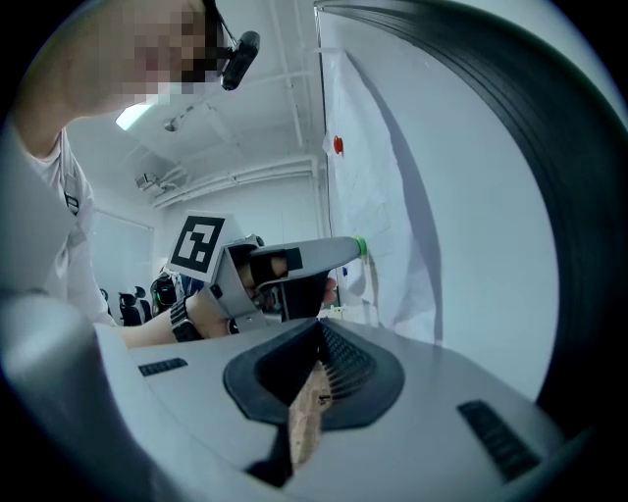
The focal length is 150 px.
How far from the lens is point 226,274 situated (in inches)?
4.24

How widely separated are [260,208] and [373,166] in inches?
92.74

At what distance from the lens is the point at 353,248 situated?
14.3cm

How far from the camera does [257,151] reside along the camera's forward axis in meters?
2.14

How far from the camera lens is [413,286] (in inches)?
2.64

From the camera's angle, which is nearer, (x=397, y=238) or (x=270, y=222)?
(x=397, y=238)

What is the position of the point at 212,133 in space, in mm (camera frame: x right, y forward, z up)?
(-1640, 1698, 1800)

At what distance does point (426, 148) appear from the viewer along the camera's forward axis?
0.04 metres

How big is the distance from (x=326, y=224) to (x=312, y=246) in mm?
1997

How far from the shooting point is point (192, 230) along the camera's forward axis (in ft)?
0.37

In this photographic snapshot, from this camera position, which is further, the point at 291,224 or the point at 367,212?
the point at 291,224

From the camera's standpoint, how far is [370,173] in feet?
0.35

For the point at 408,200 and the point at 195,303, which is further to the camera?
the point at 195,303

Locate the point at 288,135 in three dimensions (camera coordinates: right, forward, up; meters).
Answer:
(-0.450, 2.061, 1.832)

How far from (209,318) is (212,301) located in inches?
0.96

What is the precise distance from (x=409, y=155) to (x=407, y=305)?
0.255 ft

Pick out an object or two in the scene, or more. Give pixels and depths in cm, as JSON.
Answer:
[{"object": "green magnet", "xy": [362, 246], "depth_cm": 14.9}]

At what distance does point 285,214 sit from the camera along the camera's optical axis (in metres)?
2.17
